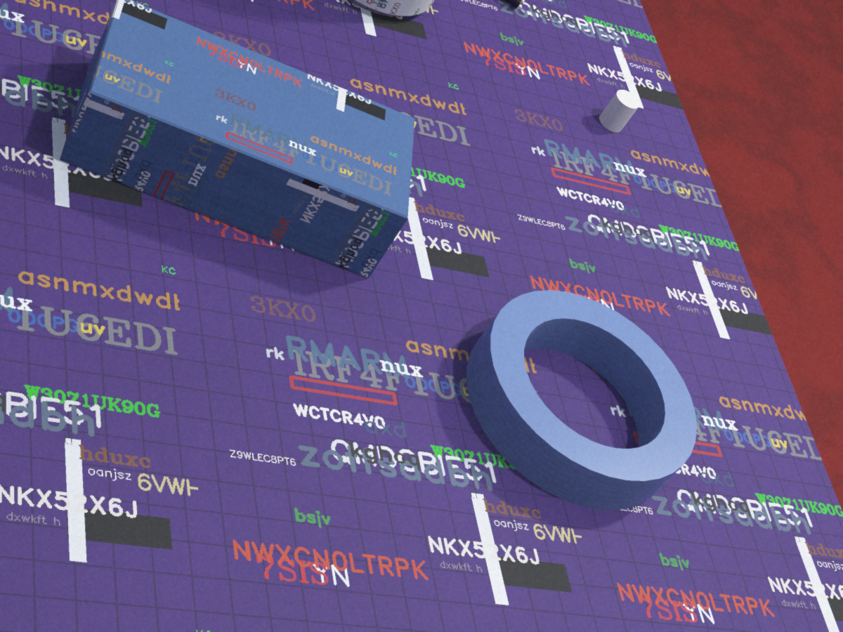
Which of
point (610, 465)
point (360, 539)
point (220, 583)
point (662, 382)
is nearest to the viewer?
point (220, 583)

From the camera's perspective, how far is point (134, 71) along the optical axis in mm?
721

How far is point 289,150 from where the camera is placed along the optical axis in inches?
28.90

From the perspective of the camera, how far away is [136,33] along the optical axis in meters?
0.739

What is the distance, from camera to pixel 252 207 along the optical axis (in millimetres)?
741

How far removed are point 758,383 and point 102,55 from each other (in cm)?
37.9

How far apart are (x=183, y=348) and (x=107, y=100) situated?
0.372 feet

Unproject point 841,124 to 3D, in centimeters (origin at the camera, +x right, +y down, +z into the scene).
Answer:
(66.1, -30.1, 255.7)

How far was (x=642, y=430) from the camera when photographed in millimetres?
783

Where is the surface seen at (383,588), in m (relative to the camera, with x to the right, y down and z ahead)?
(-0.015, 0.109, 0.654)

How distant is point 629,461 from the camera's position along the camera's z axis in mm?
734

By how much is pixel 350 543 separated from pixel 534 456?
0.106 m

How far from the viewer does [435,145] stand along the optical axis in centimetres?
86.4

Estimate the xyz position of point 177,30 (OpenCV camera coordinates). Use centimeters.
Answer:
(-11.3, -13.2, 75.4)

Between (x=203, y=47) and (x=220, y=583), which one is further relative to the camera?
(x=203, y=47)

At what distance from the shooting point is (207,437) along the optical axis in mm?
663

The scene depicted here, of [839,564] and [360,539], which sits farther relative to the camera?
[839,564]

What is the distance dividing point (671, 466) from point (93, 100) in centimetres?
30.6

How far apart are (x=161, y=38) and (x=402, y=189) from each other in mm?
130

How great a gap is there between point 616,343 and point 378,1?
25.1cm

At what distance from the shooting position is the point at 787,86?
8.394ft

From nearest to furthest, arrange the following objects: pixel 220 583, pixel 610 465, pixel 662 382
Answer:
pixel 220 583
pixel 610 465
pixel 662 382
